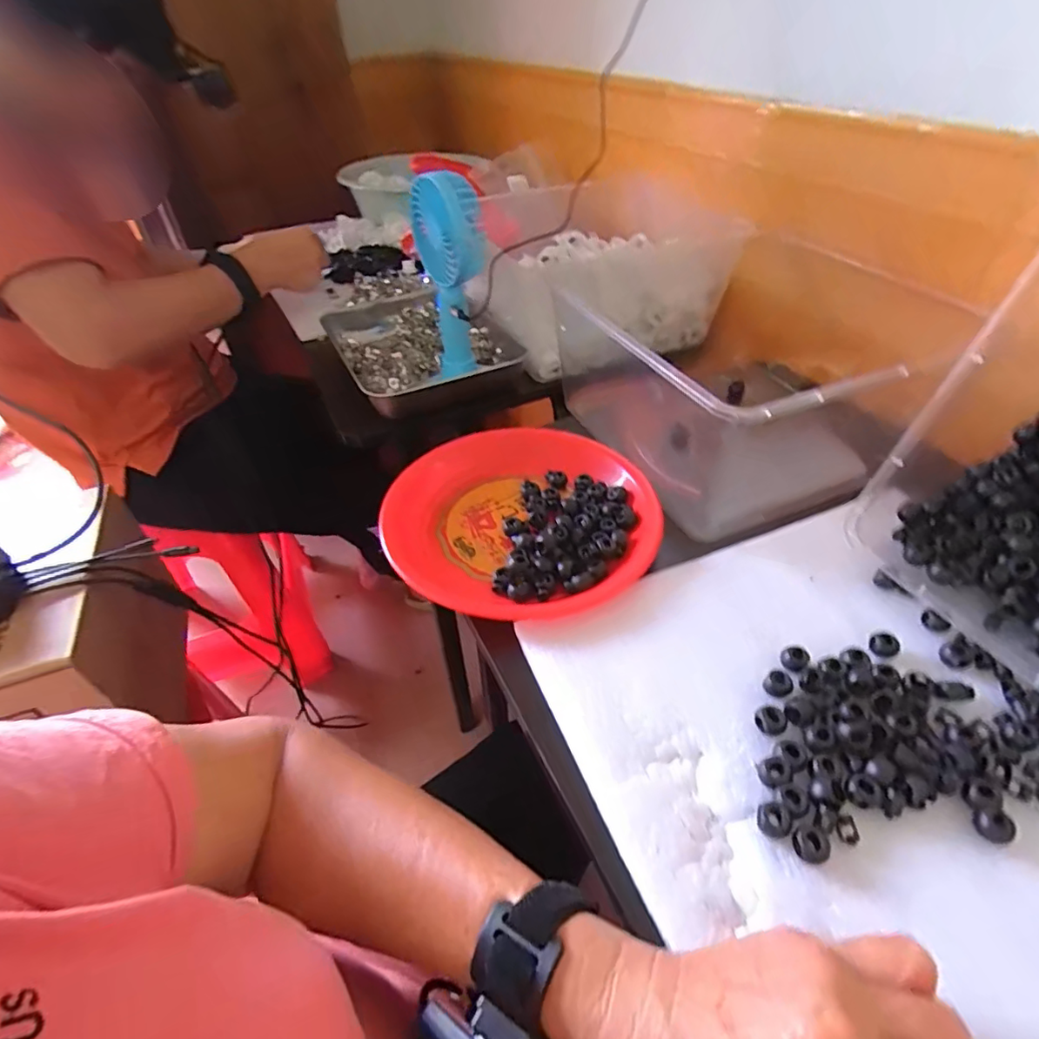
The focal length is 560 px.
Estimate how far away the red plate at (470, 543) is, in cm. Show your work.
Edges: (379, 524), (663, 524)
True size ≈ 24.3 cm
Size in the image = 663 - 379 = 284 px
Depth = focal length · true size / size in the image = 560 · 24.3 / 284 = 47.9 cm
